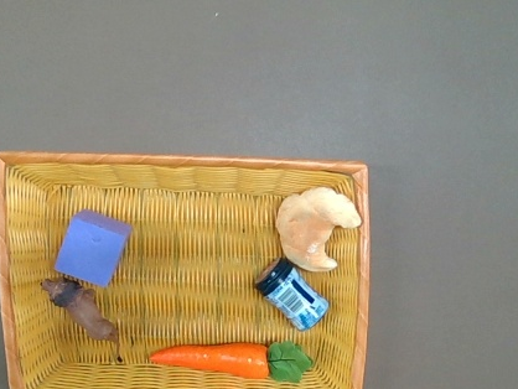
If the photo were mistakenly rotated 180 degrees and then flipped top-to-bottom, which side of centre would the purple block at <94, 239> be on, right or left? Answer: right
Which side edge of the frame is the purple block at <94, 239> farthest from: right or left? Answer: right
